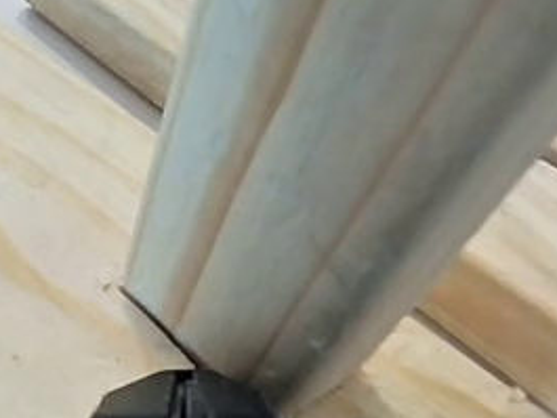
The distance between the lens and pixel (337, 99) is 7.1 cm.
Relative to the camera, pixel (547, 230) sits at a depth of 13.8 cm.
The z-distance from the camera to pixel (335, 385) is 9.8 cm.
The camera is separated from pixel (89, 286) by 10.5 cm.
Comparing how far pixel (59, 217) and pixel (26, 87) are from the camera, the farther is pixel (26, 87).
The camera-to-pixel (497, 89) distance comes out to 6.8 cm.
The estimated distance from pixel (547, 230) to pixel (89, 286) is 9.1 cm.
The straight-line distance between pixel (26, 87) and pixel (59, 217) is 4.3 cm.
